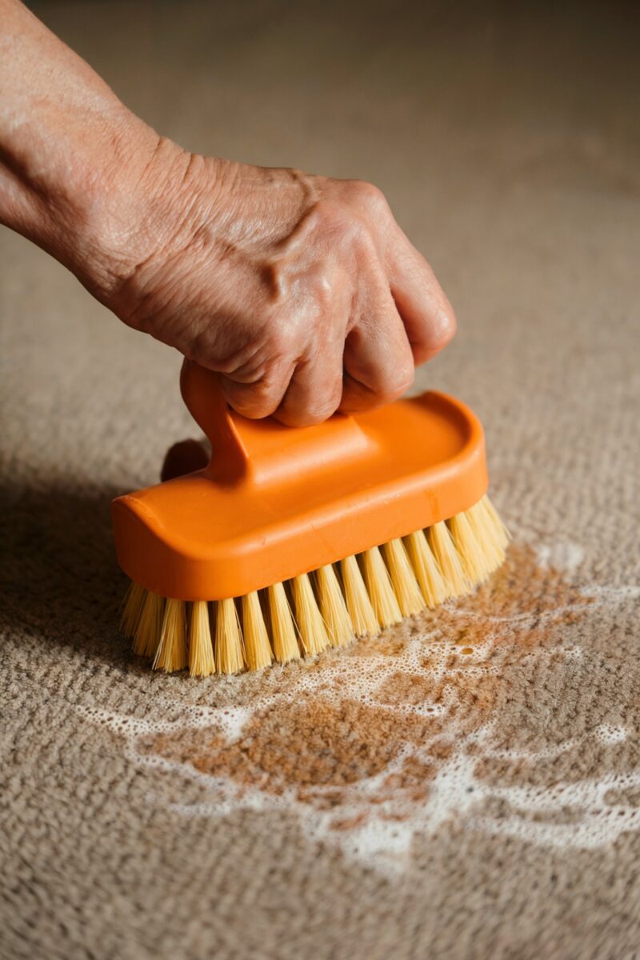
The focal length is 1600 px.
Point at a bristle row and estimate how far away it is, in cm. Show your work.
Location: (318, 600)
Edge pixels: (136, 652), (505, 546)
Span in pixels = sqrt((505 - 136)**2 + (652 - 546)**2) = 384 px
Real span ~ 13.8 cm
Distance from the camera = focal length * real span / span in pixels = 1600 * 13.8 / 384 = 57.5 cm
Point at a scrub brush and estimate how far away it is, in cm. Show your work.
Location: (306, 533)
Edge pixels: (130, 587), (486, 475)
Span in pixels = sqrt((486 - 130)**2 + (587 - 475)**2) = 373 px
Real span ~ 13.5 cm
Distance from the camera = focal length * real span / span in pixels = 1600 * 13.5 / 373 = 57.9 cm
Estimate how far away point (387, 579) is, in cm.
58.8
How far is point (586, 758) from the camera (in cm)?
52.6
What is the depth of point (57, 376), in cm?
77.3
